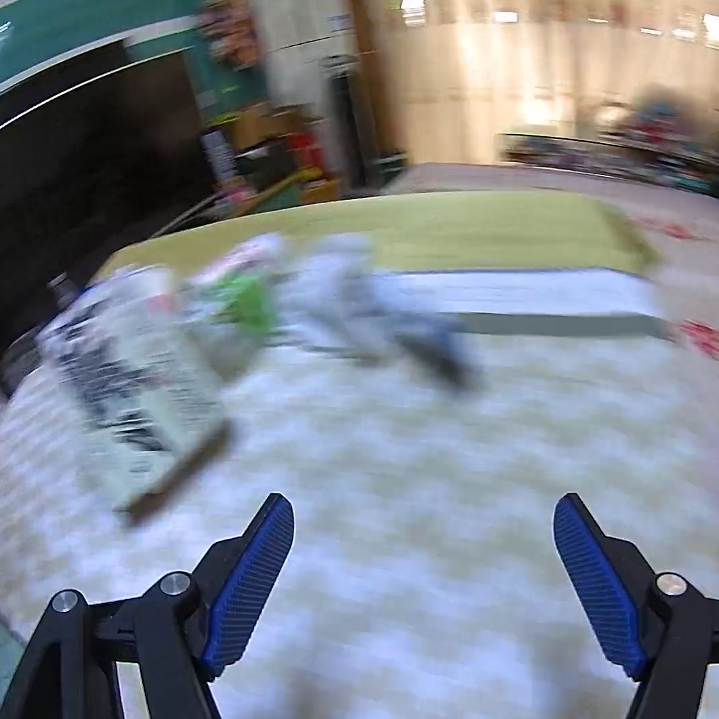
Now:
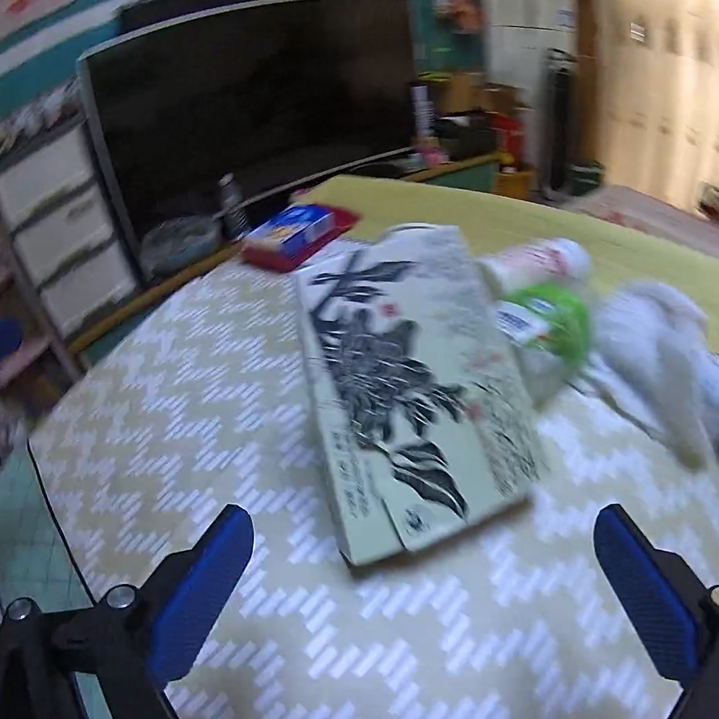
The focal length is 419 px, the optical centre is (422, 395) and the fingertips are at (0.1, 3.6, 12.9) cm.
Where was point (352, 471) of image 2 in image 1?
[98, 447]
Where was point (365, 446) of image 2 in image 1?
[98, 427]
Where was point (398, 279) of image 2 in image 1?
[102, 312]
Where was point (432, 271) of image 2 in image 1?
[122, 299]
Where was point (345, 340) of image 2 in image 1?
[78, 363]
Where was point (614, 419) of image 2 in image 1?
[304, 354]
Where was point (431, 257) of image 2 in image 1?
[120, 289]
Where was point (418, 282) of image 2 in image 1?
[114, 309]
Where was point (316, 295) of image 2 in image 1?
[58, 342]
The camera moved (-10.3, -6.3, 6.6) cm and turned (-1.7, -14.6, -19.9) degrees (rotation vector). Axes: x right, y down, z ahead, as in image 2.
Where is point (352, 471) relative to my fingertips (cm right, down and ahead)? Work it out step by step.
In image 1: (98, 447)
Lens distortion: too large to triangulate
Estimated depth: about 15.9 cm
Right of the camera = (x - centre x) * depth / focal length = (352 - 422) * 15.9 / 419 = -2.7 cm
Down from the camera = (y - centre y) * depth / focal length = (471 - 395) * 15.9 / 419 = 2.9 cm
From the fingertips = (right, down, depth) - fingertips = (-2.7, 2.9, 15.9) - (0.1, 3.6, 12.9) = (-2.8, -0.7, 3.0) cm
Between the fingers? no
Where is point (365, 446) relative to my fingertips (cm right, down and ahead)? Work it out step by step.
In image 1: (98, 427)
Lens distortion: too large to triangulate
Estimated depth: about 16.0 cm
Right of the camera = (x - centre x) * depth / focal length = (365 - 422) * 16.0 / 419 = -2.2 cm
Down from the camera = (y - centre y) * depth / focal length = (446 - 395) * 16.0 / 419 = 1.9 cm
From the fingertips = (right, down, depth) - fingertips = (-2.2, 1.9, 16.0) - (0.1, 3.6, 12.9) = (-2.3, -1.7, 3.1) cm
Between the fingers? no
